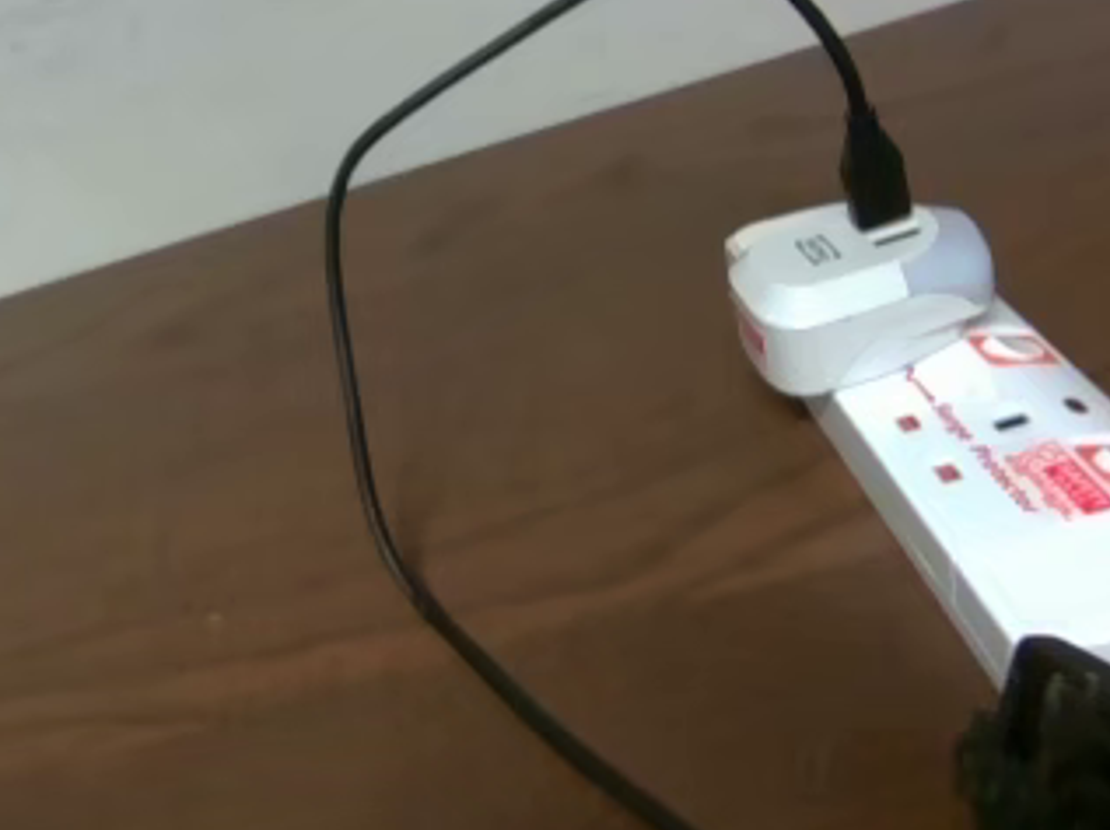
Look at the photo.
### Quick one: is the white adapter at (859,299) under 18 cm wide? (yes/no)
Yes.

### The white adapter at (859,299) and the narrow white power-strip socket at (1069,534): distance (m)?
About 0.084 m, straight-line.

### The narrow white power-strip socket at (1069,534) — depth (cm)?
Around 26.0 cm.

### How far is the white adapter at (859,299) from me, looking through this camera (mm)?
Somewhere near 317 mm.

